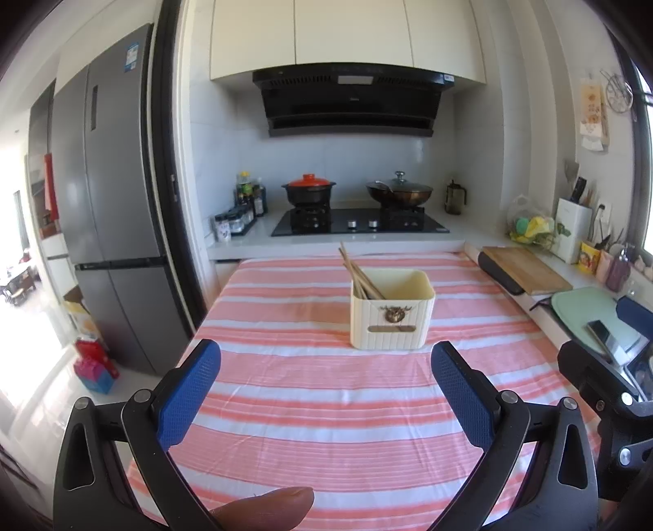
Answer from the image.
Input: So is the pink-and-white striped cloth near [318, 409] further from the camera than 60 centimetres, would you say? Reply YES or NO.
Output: NO.
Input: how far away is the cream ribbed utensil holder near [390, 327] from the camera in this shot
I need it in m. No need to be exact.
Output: The cream ribbed utensil holder near [390, 327] sits about 0.47 metres away.
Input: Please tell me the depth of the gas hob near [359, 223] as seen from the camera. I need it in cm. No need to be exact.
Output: I'd estimate 110 centimetres.
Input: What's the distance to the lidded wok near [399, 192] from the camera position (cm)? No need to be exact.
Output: Approximately 99 centimetres.
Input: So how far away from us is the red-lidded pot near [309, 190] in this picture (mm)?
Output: 1058 millimetres.
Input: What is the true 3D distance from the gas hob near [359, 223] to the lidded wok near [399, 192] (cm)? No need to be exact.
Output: Around 22 centimetres.
